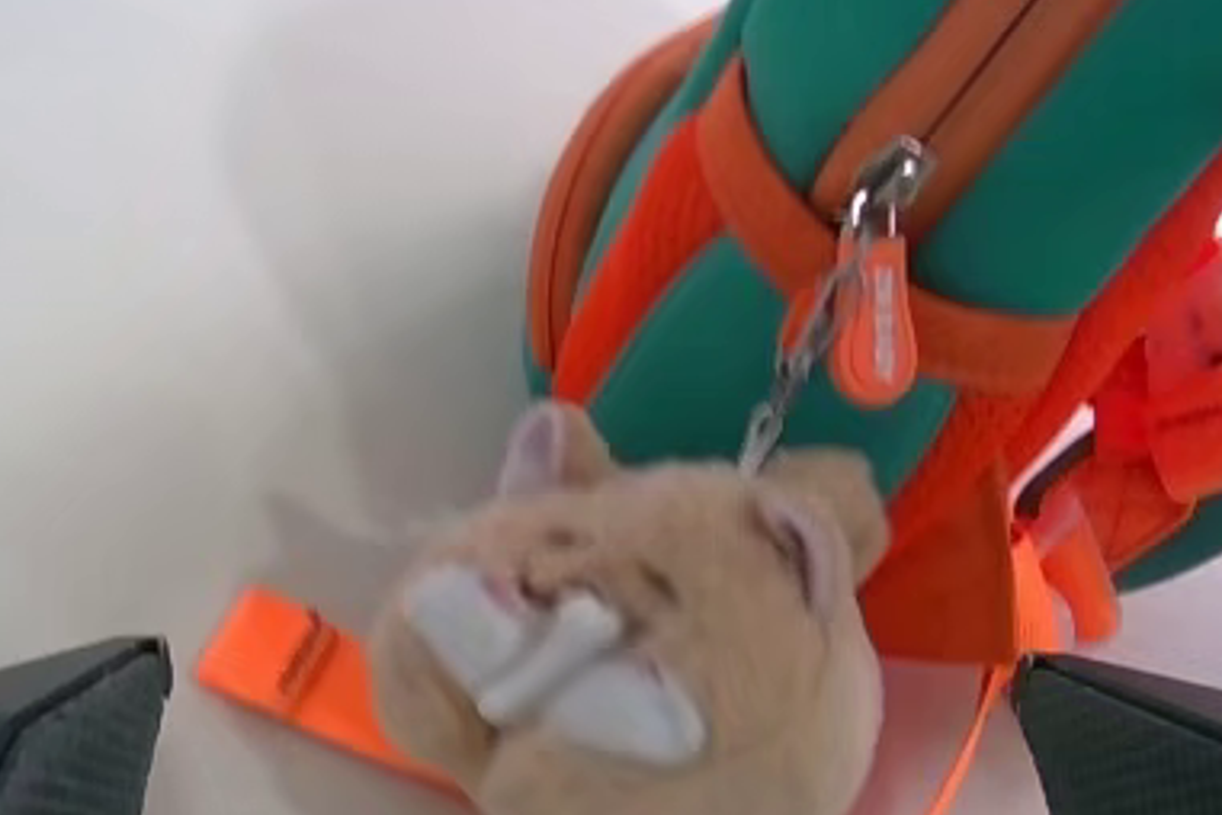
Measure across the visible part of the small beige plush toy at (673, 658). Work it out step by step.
True size: about 6.6 cm
Edges: (384, 611), (878, 692)
Size in pixels = sqrt((878 - 384)^2 + (692 - 611)^2) = 501 px
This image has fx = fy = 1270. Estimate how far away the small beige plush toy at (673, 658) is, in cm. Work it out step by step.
Distance = focal length * true size / size in pixels = 1270 * 6.6 / 501 = 16.7 cm
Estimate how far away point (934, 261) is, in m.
0.16
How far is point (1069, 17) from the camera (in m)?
0.14
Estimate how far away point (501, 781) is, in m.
0.17
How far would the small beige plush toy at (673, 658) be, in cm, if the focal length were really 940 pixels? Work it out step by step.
Distance = focal length * true size / size in pixels = 940 * 6.6 / 501 = 12.4 cm
